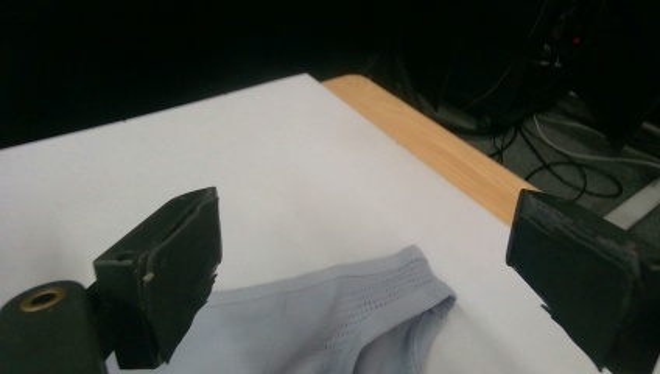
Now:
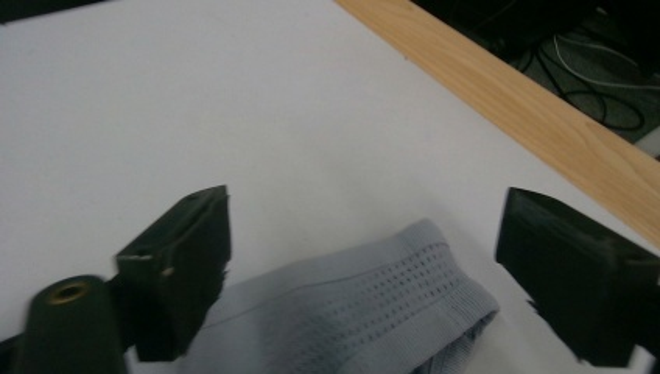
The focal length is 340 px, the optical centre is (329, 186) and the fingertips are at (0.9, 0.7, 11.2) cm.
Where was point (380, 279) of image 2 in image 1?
[386, 277]
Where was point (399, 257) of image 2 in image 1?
[398, 266]
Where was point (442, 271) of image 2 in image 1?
[423, 274]
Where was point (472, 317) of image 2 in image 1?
[438, 298]
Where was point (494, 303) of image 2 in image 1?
[451, 292]
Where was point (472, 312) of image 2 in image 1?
[439, 295]
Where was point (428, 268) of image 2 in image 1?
[415, 272]
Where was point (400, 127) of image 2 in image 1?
[395, 191]
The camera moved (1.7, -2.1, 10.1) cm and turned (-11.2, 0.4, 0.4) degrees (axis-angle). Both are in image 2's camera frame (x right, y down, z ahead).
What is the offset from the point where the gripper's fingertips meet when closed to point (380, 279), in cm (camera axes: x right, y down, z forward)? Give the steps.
Same point in image 1: (386, 277)
Lens distortion: small
Corrected for the turn = (386, 277) rotated by (11.2, -0.4, -0.4) degrees = (382, 208)
Shift in y = 208 − 279 = -71 px
Pixels from centre = 208 − 186 = 22 px
Depth = (focal length × move down − pixels from centre × move ahead) / shift = (340 × (-2.1) − 22 × 10.1) / (-71) = (-714 − 222.2) / (-71) = -936.2 / (-71) = 13.2 cm
Right of the camera = (x − centre x) × depth / focal length = (380 − 329) × 13.2 / 340 = 2.0 cm
Down from the camera = (y − centre y) × depth / focal length = (279 − 186) × 13.2 / 340 = 3.6 cm
From the fingertips = (right, down, depth) − fingertips = (2.0, 3.6, 13.2) − (0.9, 0.7, 11.2) = (1.1, 2.9, 2.0) cm
If I closed now, would that point be between the fingertips? no
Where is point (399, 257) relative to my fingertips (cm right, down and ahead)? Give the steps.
Same point in image 1: (398, 266)
Lens distortion: small
Corrected for the turn = (398, 266) rotated by (11.2, -0.4, -0.4) degrees = (394, 198)
Shift in y = 198 − 257 = -59 px
Pixels from centre = 198 − 186 = 12 px
Depth = (focal length × move down − pixels from centre × move ahead) / shift = (340 × (-2.1) − 12 × 10.1) / (-59) = (-714 − 121.2) / (-59) = -835.2 / (-59) = 14.2 cm
Right of the camera = (x − centre x) × depth / focal length = (399 − 329) × 14.2 / 340 = 2.9 cm
Down from the camera = (y − centre y) × depth / focal length = (257 − 186) × 14.2 / 340 = 3.0 cm
From the fingertips = (right, down, depth) − fingertips = (2.9, 3.0, 14.2) − (0.9, 0.7, 11.2) = (2.0, 2.3, 3.0) cm
If I closed now, would that point be between the fingertips? no
